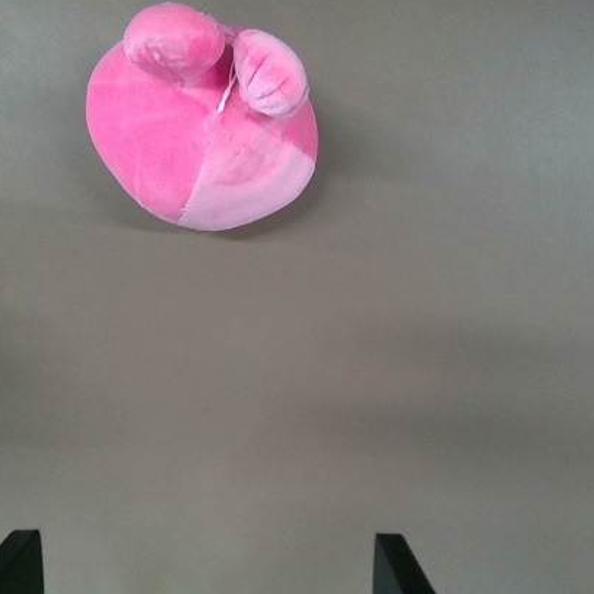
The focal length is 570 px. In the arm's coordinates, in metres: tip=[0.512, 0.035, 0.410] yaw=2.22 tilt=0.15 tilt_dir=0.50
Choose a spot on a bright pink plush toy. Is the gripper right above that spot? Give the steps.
Bright pink plush toy: pixel (200, 117)
Spot straight below the gripper: (245, 292)
Offset right in the picture: about -0.024 m
Offset up in the picture: about 0.145 m
Picture right, in the arm's axes = (cos(yaw), sin(yaw)) = (cos(2.22), sin(2.22)) = (-0.605, 0.797)
Picture up, in the arm's axes = (-sin(yaw), cos(yaw)) = (-0.797, -0.605)
Move = offset right * picture right + offset up * picture up = -0.024 * (-0.605, 0.797) + 0.145 * (-0.797, -0.605) = (-0.101, -0.107) m
Target = tip + move = (0.512, 0.035) + (-0.101, -0.107) = (0.411, -0.072) m
Distance to move = sqrt((-0.101)^2 + (-0.107)^2) = 0.147 m
Lined up (within 0.02 m)? 0.147 >= 0.02, so no
